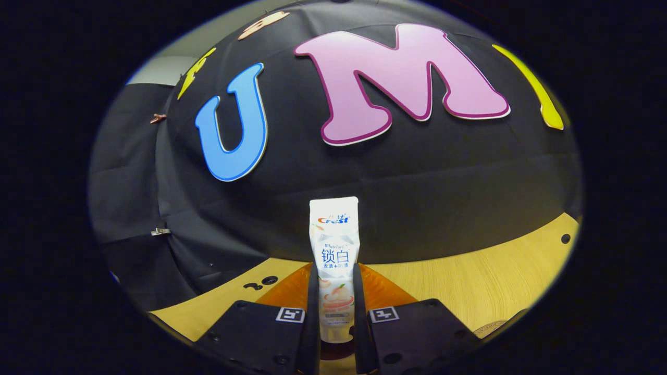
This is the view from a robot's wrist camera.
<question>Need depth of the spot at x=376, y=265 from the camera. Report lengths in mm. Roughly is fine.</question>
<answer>405mm</answer>
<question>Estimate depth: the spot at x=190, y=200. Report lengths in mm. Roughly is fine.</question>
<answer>554mm</answer>
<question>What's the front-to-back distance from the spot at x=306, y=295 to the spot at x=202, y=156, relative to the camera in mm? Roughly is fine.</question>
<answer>329mm</answer>
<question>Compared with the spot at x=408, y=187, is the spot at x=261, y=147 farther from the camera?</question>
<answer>yes</answer>
